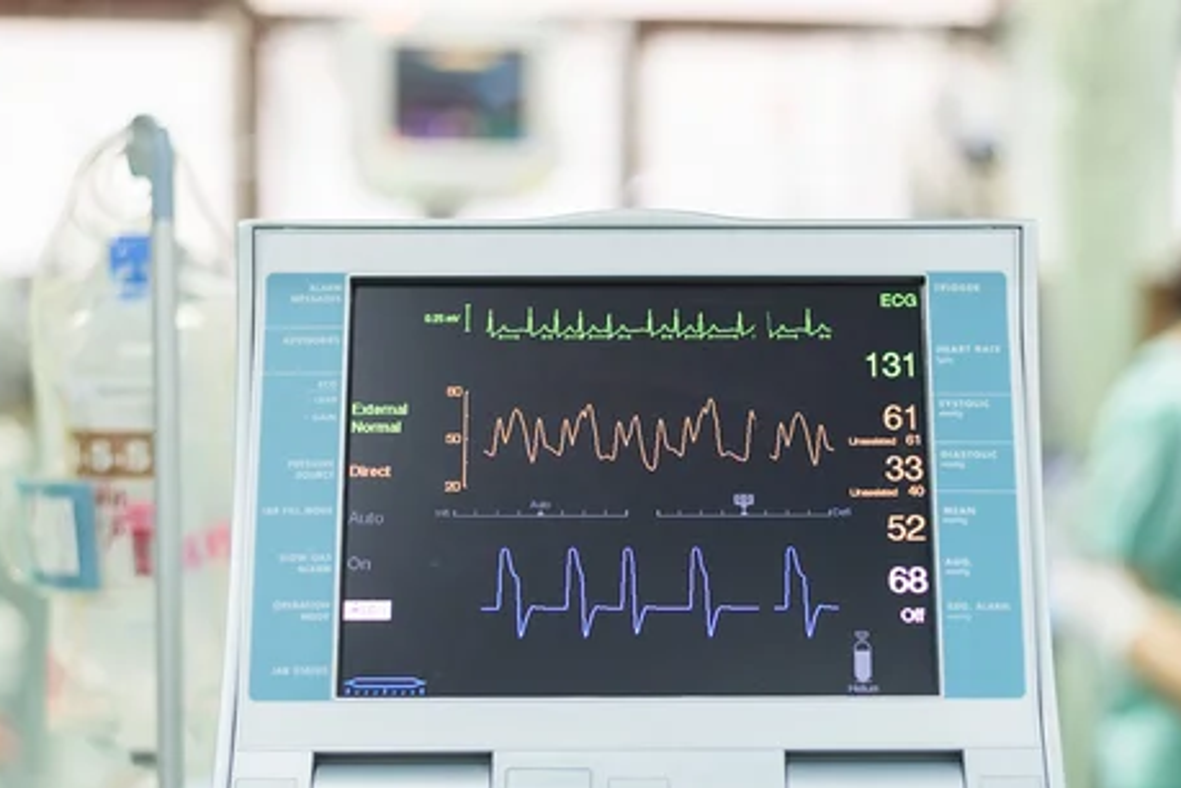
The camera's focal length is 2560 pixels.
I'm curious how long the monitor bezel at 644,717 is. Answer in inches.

12.9 inches.

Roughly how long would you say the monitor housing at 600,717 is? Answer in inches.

13.1 inches.

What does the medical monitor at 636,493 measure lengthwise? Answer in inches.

12.9 inches.

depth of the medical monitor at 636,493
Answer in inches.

42.2 inches.

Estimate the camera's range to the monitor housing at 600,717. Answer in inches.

41.5 inches.

